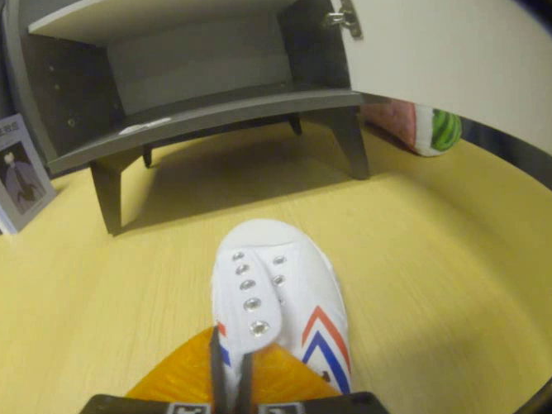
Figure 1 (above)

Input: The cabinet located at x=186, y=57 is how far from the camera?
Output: 16.8 inches
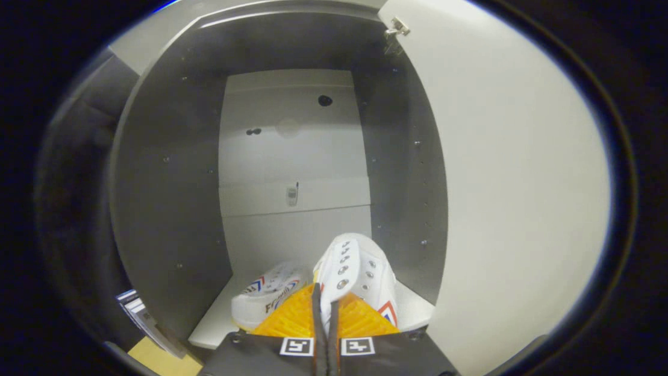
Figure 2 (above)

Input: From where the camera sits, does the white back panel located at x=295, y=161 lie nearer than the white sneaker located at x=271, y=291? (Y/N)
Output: N
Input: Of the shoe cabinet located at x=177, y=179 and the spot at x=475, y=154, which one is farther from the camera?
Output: The shoe cabinet located at x=177, y=179
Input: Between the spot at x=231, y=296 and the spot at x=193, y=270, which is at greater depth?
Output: The spot at x=231, y=296
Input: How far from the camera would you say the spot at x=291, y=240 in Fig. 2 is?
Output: 16.6 inches
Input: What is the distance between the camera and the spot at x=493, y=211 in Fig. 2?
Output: 5.3 inches
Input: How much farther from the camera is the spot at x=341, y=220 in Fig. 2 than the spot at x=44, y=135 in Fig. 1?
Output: 9.8 inches
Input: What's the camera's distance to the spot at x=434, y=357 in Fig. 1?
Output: 5.5 inches
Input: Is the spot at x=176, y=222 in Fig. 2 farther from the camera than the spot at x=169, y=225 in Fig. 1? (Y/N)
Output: N
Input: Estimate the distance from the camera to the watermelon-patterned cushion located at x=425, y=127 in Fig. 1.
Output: 15.1 inches
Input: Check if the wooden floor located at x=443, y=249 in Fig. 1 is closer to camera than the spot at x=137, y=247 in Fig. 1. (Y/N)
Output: Y
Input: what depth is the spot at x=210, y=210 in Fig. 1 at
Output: 13.5 inches
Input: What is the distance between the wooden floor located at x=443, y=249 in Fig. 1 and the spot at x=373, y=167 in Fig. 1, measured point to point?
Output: 8.1 inches
